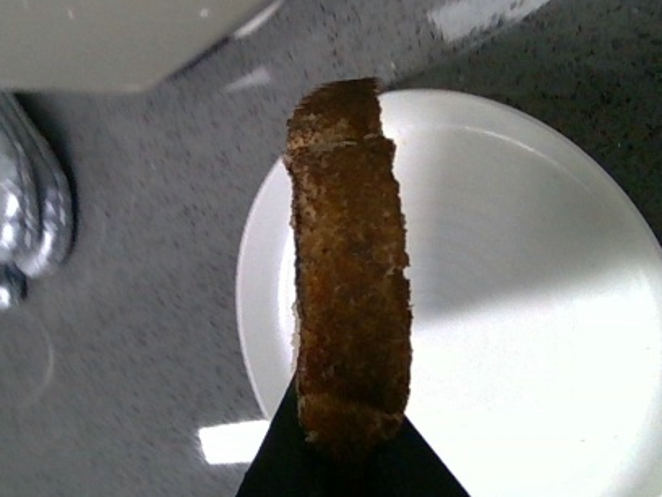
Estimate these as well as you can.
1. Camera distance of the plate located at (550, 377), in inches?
9.2 inches or so.
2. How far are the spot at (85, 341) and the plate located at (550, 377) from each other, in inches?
Around 12.7 inches.
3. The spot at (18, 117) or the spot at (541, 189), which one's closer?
Should be the spot at (541, 189).
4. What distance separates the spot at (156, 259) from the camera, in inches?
Roughly 14.7 inches.
